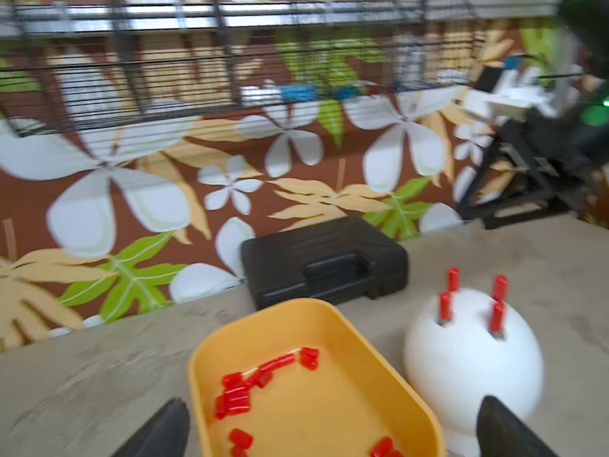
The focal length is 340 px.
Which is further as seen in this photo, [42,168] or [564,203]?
[42,168]

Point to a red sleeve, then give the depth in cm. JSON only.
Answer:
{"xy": [497, 317], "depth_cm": 25.5}

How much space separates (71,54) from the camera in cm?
45.6

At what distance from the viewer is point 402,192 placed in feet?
2.248

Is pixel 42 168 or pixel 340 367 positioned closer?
pixel 340 367

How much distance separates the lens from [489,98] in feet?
1.028

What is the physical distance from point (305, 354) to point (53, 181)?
41.5cm

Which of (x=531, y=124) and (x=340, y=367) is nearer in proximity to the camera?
(x=531, y=124)

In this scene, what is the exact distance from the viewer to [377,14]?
0.530 m

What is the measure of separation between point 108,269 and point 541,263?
2.299 ft

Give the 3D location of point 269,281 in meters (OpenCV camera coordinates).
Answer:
(-0.045, 0.066, 0.469)

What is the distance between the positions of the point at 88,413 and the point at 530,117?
51.9 cm

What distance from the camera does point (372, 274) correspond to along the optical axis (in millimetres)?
485

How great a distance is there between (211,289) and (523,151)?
52.7cm

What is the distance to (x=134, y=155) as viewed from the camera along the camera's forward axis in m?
0.526

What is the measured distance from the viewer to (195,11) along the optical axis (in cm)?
46.3

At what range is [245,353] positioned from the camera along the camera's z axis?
0.398 meters

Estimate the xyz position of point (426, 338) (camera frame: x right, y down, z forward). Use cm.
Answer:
(11.1, 9.2, 29.8)
